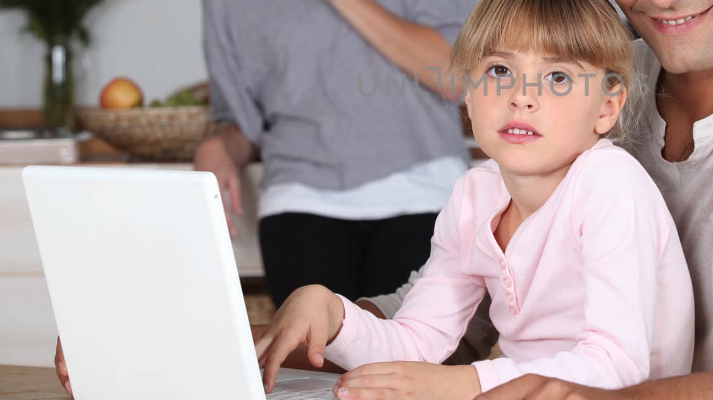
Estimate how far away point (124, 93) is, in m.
2.525
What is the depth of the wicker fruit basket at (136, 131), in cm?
251.2
